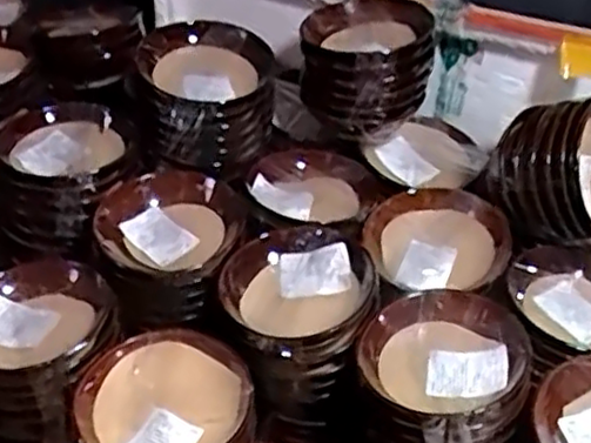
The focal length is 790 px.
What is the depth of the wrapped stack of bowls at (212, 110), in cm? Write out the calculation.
Edges: (216, 21), (216, 178)
True span ≈ 16.4 cm
Span in the image = 178 − 21 = 157 px
Distance from the camera = focal length × true span ÷ span in the image = 790 × 16.4 ÷ 157 = 82.5 cm
